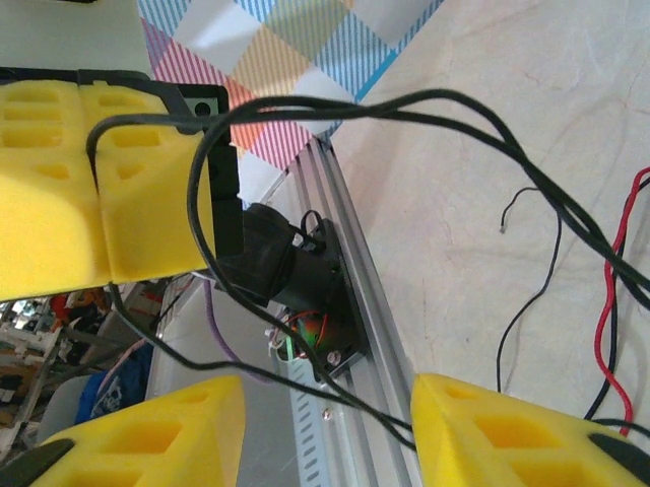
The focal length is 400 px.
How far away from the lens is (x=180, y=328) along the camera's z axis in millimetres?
808

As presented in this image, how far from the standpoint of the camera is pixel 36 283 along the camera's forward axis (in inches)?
2.77

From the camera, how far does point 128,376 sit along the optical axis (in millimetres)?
1308

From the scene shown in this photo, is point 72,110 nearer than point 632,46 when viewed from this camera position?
Yes

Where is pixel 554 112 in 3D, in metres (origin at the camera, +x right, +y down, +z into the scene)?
(0.181, -0.103, 0.306)

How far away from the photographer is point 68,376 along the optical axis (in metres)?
3.078

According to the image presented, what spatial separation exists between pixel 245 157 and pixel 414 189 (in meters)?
0.359

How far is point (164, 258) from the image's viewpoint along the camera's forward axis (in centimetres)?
7.7

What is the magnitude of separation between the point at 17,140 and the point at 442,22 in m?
0.526

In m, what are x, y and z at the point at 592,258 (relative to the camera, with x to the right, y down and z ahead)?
(0.166, 0.008, 0.241)

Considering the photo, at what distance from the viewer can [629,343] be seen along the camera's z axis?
209 millimetres

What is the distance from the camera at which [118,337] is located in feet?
11.416

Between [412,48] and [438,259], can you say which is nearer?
[438,259]

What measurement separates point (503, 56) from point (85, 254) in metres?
0.418

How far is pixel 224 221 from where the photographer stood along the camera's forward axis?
154 mm

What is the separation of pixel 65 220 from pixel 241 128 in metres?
0.603

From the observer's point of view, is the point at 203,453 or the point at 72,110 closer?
the point at 203,453

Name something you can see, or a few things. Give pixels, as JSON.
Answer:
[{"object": "red cable", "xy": [609, 294]}]
